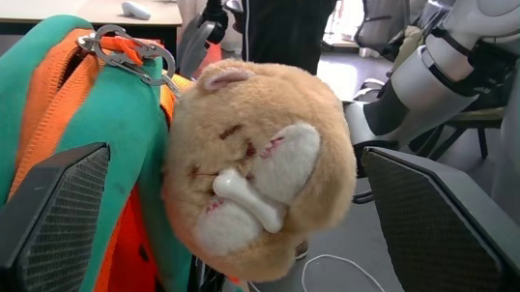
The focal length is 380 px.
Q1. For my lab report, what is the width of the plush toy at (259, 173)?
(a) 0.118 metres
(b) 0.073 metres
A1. b

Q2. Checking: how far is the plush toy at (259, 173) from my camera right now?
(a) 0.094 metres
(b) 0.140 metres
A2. b

